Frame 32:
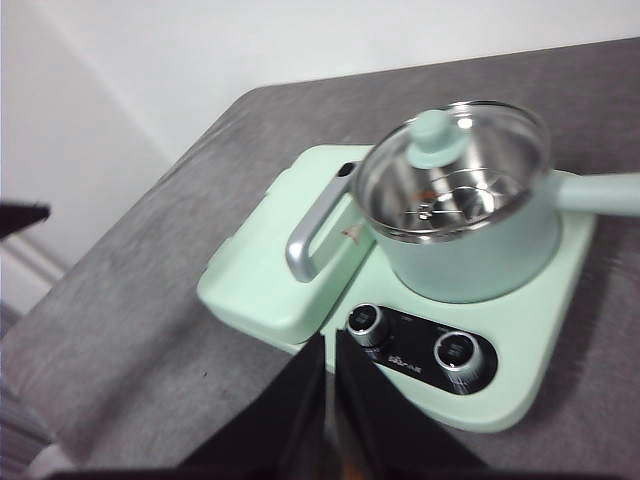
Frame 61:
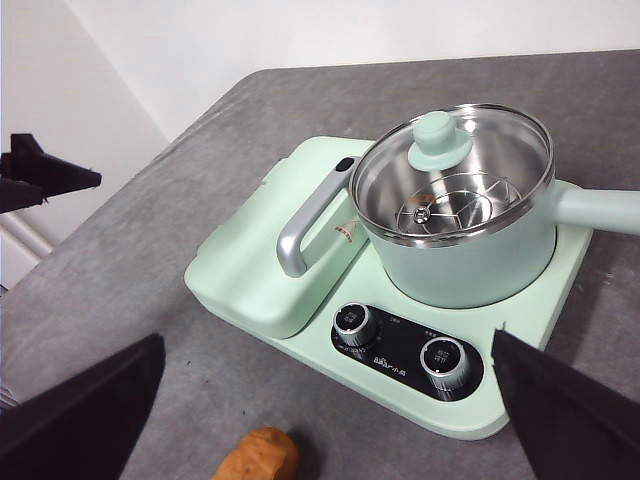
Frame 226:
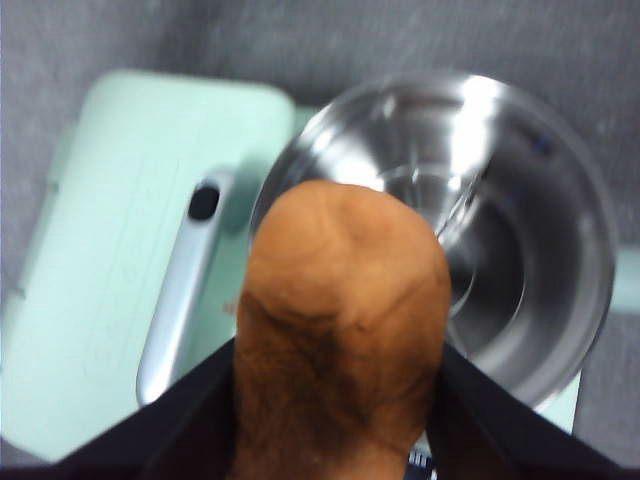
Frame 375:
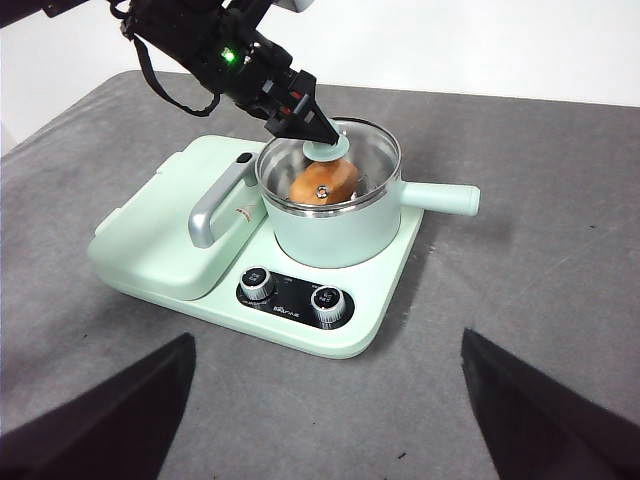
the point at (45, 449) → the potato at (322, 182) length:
0.41m
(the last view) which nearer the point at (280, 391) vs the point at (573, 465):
The point at (573, 465)
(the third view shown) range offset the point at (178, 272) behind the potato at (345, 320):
0.15m
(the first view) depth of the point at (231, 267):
0.50m
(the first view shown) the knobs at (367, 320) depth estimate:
0.39m
